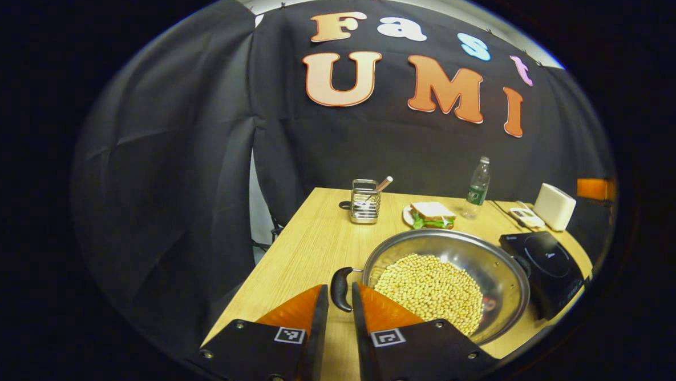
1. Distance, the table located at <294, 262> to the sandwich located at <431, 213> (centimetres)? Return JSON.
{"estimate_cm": 36.1}
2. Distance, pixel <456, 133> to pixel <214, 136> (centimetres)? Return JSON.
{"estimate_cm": 94.7}
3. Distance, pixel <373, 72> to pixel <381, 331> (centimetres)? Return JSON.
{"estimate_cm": 80.2}
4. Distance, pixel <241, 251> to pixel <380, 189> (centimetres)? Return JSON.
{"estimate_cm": 62.8}
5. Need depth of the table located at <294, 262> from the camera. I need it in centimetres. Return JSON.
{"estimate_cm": 29.9}
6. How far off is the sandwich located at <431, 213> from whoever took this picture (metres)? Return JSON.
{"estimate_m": 0.433}
